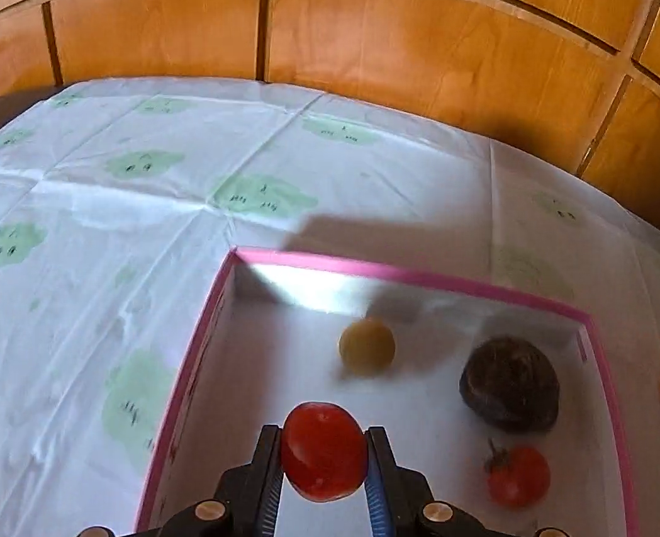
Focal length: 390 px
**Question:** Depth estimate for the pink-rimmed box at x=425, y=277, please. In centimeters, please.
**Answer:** 17.6

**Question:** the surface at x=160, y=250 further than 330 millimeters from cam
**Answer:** No.

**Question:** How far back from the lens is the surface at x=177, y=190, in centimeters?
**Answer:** 24.4

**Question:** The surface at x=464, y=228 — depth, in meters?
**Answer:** 0.252

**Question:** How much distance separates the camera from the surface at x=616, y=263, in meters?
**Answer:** 0.271

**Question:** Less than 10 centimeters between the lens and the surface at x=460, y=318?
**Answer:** No.

